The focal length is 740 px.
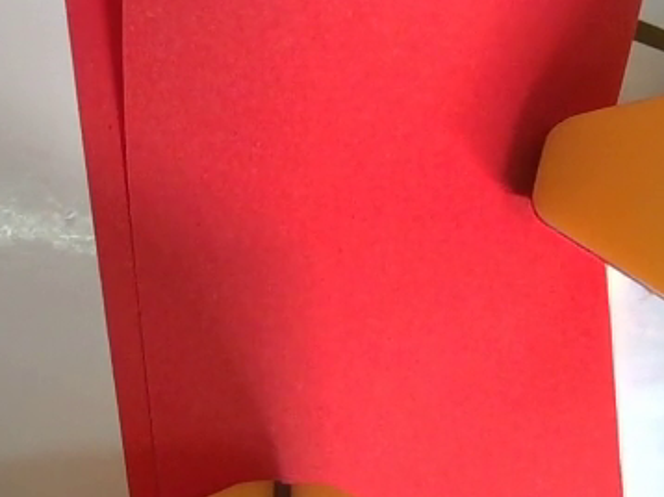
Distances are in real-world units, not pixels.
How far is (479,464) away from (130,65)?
0.276 feet

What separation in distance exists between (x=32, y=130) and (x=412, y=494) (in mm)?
76

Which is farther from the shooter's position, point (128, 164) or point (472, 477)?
point (472, 477)

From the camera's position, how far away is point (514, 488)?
129 mm

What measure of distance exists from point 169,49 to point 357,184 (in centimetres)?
3.1

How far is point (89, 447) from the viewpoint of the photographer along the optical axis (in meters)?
0.08

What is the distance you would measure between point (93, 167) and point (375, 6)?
0.04 meters

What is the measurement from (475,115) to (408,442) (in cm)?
4.9

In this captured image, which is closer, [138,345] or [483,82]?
[138,345]

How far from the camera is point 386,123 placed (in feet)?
0.32

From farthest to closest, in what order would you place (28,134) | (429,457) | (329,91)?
(429,457), (329,91), (28,134)

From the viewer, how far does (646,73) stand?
14.3cm

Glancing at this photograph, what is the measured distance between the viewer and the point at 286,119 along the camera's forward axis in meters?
0.09

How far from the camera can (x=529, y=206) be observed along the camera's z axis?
121mm

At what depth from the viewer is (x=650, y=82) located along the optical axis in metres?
0.14

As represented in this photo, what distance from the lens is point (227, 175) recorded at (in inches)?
3.30

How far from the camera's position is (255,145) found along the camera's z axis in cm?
8.6

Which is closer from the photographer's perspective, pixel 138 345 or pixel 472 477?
pixel 138 345

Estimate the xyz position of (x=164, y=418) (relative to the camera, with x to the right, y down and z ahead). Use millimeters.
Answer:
(-19, 20, 83)

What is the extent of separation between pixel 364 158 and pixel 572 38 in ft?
0.16

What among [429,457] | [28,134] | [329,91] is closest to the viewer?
[28,134]

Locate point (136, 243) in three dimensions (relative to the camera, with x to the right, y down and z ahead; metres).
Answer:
(-0.021, -0.001, 0.078)

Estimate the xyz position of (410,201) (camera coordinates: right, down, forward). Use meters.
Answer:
(0.011, -0.007, 0.103)
